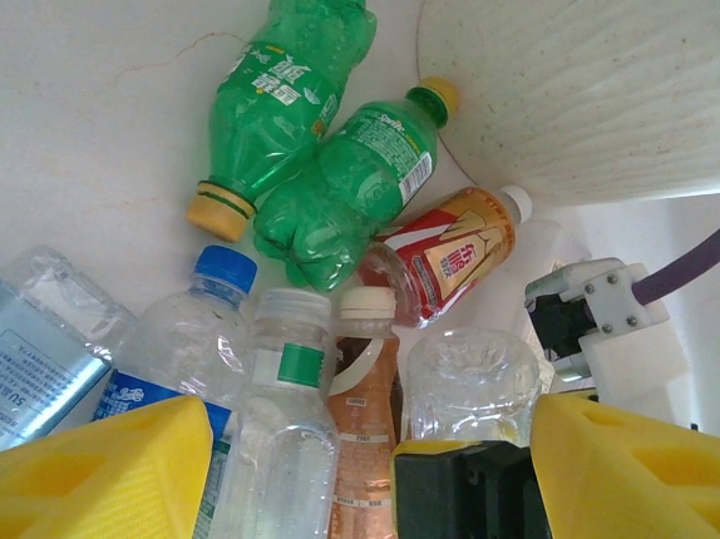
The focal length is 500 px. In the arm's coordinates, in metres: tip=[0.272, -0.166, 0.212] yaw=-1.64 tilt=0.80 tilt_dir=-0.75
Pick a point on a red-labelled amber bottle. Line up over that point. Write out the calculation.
Red-labelled amber bottle: pixel (443, 250)
Spot straight below the gripper: (190, 360)
Gap right in the picture ≈ 0.138 m
Gap up in the picture ≈ 0.055 m
Picture right, in the arm's axes = (cos(yaw), sin(yaw)) = (cos(-1.64), sin(-1.64)) = (-0.069, -0.998)
Picture up, in the arm's axes = (-sin(yaw), cos(yaw)) = (0.998, -0.069)
Move = gap right × picture right + gap up × picture up = 0.138 × (-0.069, -0.998) + 0.055 × (0.998, -0.069) = (0.045, -0.142) m
Goal = tip + move = (0.272, -0.166) + (0.045, -0.142) = (0.317, -0.308) m
Distance to move = √(0.045² + (-0.142)²) = 0.149 m
Lined up before the move (within 0.02 m)? 0.149 ≥ 0.02, so no
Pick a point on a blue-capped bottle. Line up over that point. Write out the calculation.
Blue-capped bottle: pixel (198, 313)
Spot straight below the gripper: (190, 360)
Gap right in the picture ≈ 0.006 m
Gap up in the picture ≈ 0.020 m
Picture right, in the arm's axes = (cos(yaw), sin(yaw)) = (cos(-1.64), sin(-1.64)) = (-0.069, -0.998)
Picture up, in the arm's axes = (-sin(yaw), cos(yaw)) = (0.998, -0.069)
Move = gap right × picture right + gap up × picture up = 0.006 × (-0.069, -0.998) + 0.020 × (0.998, -0.069) = (0.020, -0.007) m
Goal = tip + move = (0.272, -0.166) + (0.020, -0.007) = (0.292, -0.173) m
Distance to move = √(0.020² + (-0.007)²) = 0.021 m
Lined up before the move (within 0.02 m)? 0.021 ≥ 0.02, so no
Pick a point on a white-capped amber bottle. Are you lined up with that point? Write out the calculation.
White-capped amber bottle: pixel (361, 414)
Spot straight below the gripper: (190, 360)
Gap right in the picture ≈ 0.089 m
Gap up in the picture ≈ -0.033 m
Picture right, in the arm's axes = (cos(yaw), sin(yaw)) = (cos(-1.64), sin(-1.64)) = (-0.069, -0.998)
Picture up, in the arm's axes = (-sin(yaw), cos(yaw)) = (0.998, -0.069)
Move = gap right × picture right + gap up × picture up = 0.089 × (-0.069, -0.998) + (-0.033) × (0.998, -0.069) = (-0.039, -0.087) m
Goal = tip + move = (0.272, -0.166) + (-0.039, -0.087) = (0.233, -0.253) m
Distance to move = √((-0.039)² + (-0.087)²) = 0.095 m
Lined up (within 0.02 m)? 0.095 ≥ 0.02, so no
